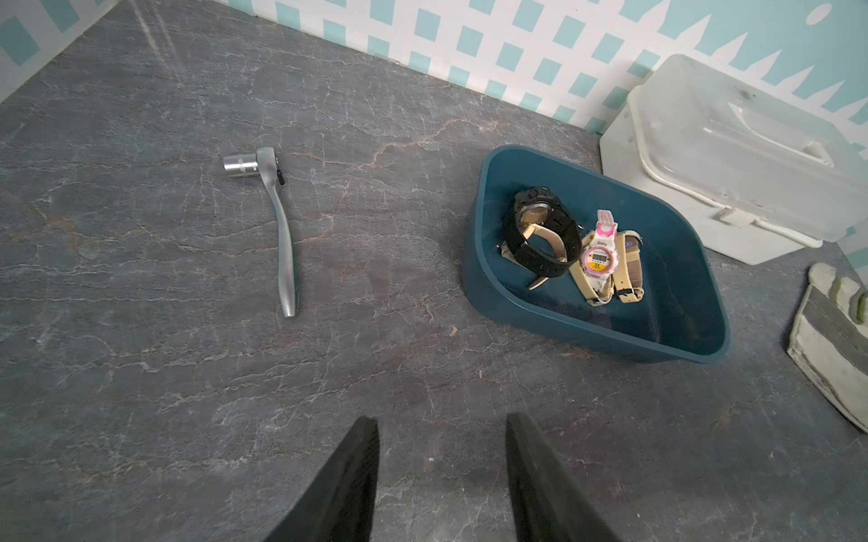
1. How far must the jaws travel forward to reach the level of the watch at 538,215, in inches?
About 9.4 in along the axis.
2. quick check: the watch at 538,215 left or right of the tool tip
Right!
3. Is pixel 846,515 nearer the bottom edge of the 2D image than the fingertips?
Yes.
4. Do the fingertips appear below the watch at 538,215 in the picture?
Yes.
